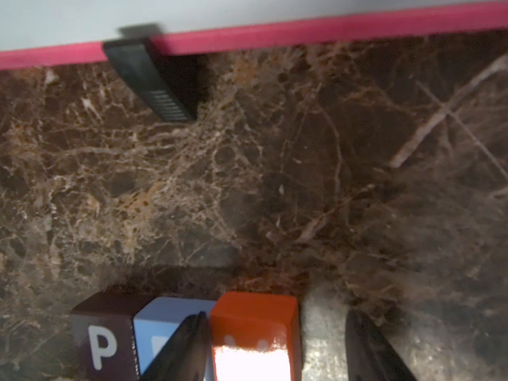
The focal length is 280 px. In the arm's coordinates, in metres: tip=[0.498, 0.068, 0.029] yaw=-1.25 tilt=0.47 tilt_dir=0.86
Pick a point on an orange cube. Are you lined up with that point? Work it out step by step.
Orange cube: pixel (256, 346)
Where the gripper would land: (273, 330)
Error right in the picture ≈ -0.006 m
Error up in the picture ≈ -0.004 m
Picture right, in the arm's axes = (cos(yaw), sin(yaw)) = (cos(-1.25), sin(-1.25)) = (0.315, -0.949)
Picture up, in the arm's axes = (-sin(yaw), cos(yaw)) = (0.949, 0.315)
Move = error right × picture right + error up × picture up = -0.006 × (0.315, -0.949) + (-0.004) × (0.949, 0.315) = (-0.006, 0.004) m
Goal = tip + move = (0.498, 0.068) + (-0.006, 0.004) = (0.492, 0.072) m
Distance to move = √((-0.006)² + 0.004²) = 0.007 m
Lined up (within 0.02 m)? 0.007 < 0.02, so yes
